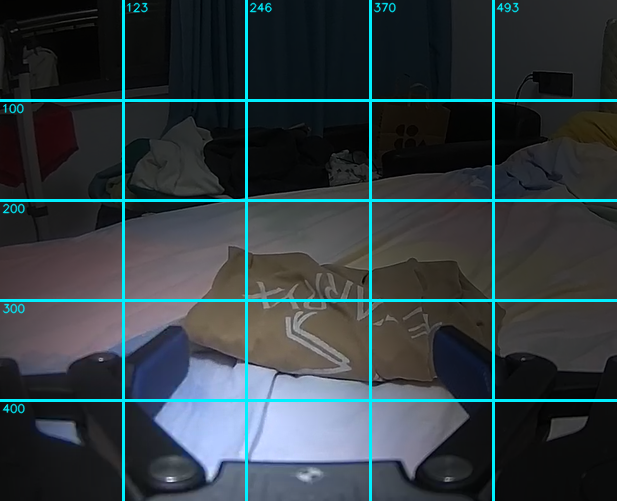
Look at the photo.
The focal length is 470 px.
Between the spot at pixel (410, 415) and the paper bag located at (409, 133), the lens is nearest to the spot at pixel (410, 415).
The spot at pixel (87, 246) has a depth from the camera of 27.2 in.
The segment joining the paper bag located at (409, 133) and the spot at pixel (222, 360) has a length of 62.7 in.
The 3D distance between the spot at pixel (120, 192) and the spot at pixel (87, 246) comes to 38.0 in.
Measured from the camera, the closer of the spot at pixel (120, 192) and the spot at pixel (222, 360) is the spot at pixel (222, 360).
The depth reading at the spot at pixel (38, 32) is 70.9 in.
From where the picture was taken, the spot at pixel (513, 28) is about 65.4 in away.
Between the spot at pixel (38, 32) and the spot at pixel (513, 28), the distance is 85.2 in.
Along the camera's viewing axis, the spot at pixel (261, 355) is 16.4 in out.
